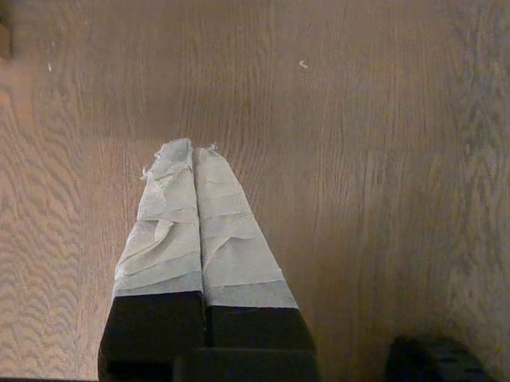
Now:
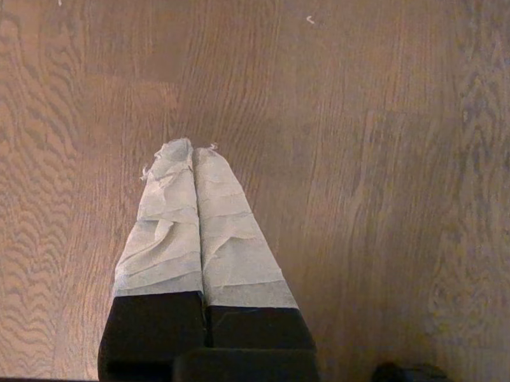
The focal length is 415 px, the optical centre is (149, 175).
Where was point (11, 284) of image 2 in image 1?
[26, 348]
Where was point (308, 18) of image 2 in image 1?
[301, 62]
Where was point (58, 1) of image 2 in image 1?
[48, 67]
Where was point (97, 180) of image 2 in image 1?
[101, 242]
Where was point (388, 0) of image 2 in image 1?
[381, 37]
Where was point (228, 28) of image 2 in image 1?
[221, 80]
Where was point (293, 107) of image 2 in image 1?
[292, 153]
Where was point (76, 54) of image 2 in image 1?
[71, 118]
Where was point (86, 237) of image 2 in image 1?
[95, 298]
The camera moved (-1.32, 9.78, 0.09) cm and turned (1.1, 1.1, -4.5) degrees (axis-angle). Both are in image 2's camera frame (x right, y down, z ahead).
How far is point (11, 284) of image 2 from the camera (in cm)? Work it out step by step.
Same point in image 1: (26, 348)
Lens distortion: small
With the camera's turn undone = (26, 348) rotated by (-1.1, -1.1, 4.5) degrees = (3, 348)
Parallax in y = 348 − 284 = 64 px
Pixels from centre = 348 − 175 = 173 px
Depth = (focal length × move down − pixels from centre × move ahead) / parallax = (415 × 9.78 − 173 × 0.09) / 64 = (4058.7 − 15.57) / 64 = 4043.13 / 64 = 63.2 cm
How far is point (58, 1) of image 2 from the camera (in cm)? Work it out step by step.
Same point in image 1: (48, 67)
Lens distortion: small
With the camera's turn undone = (48, 67) rotated by (-1.1, -1.1, 4.5) degrees = (49, 67)
Parallax in y = 67 − 1 = 66 px
Pixels from centre = 67 − 175 = -108 px
Depth = (focal length × move down − pixels from centre × move ahead) / parallax = (415 × 9.78 − (-108) × 0.09) / 66 = (4058.7 − (-9.72)) / 66 = 4068.42 / 66 = 61.6 cm
